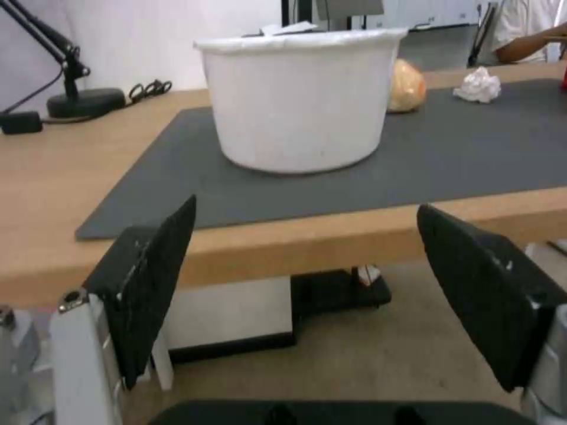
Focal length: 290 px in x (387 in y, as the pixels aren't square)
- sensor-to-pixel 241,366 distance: 42.5 in
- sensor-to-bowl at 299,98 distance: 9.4 in
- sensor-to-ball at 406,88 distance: 16.6 in
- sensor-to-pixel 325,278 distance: 52.3 in
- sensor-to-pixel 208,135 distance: 16.1 in
